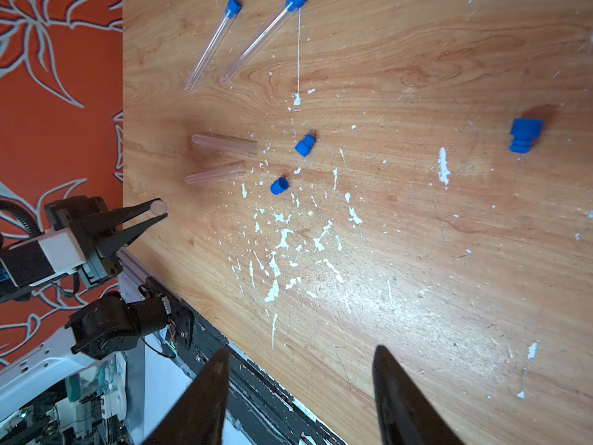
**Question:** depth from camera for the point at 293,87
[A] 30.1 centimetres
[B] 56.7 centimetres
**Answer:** [A]

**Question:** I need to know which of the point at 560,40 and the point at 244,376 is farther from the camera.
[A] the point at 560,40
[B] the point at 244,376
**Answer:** [B]

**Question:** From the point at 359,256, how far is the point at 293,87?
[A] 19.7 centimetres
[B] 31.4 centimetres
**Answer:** [A]

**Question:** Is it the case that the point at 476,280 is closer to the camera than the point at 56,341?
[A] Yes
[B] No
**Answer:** [A]

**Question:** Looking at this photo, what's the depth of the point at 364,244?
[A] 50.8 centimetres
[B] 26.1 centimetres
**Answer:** [B]

